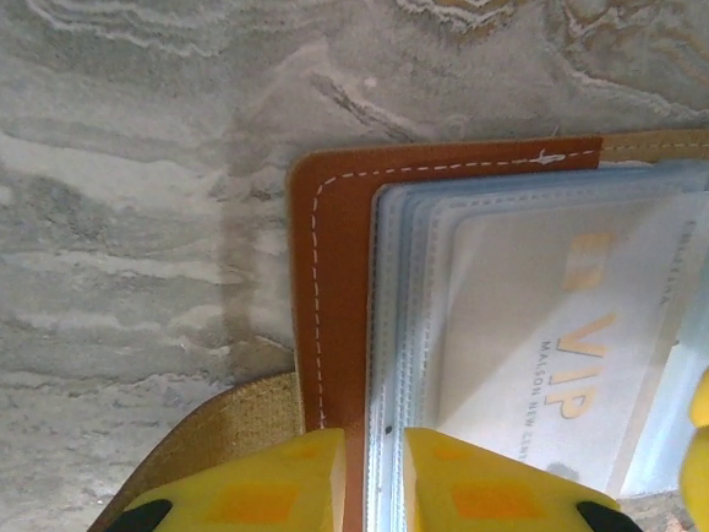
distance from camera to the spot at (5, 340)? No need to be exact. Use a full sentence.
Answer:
The spot at (5, 340) is at a depth of 0.07 m.
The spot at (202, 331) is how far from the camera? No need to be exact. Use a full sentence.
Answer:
The z-distance from the camera to the spot at (202, 331) is 0.08 m.
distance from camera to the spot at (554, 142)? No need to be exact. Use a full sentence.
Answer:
As far as I can tell, the spot at (554, 142) is 0.08 m from the camera.
